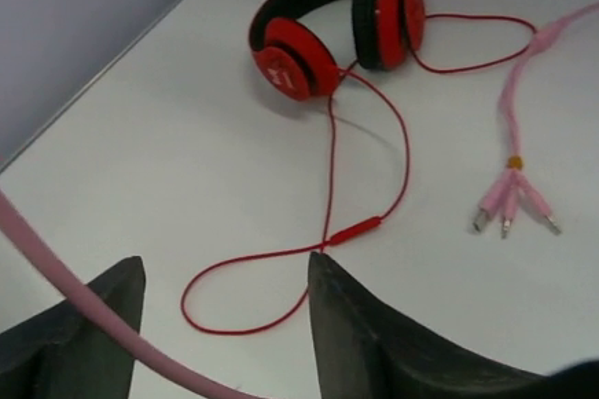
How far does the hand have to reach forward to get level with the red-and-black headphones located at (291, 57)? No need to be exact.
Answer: approx. 12 in
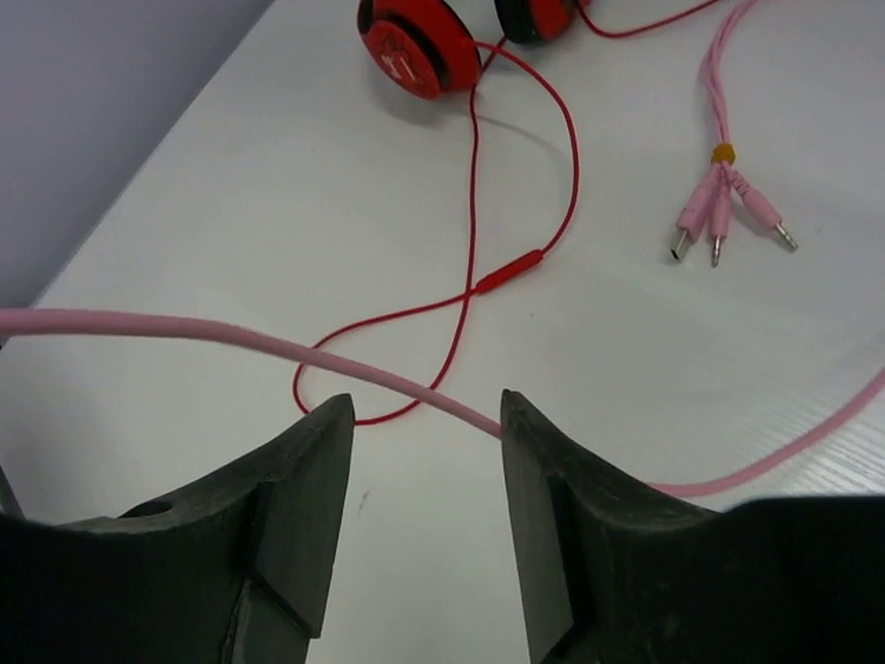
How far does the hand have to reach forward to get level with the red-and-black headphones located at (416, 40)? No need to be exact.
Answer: approx. 11 in
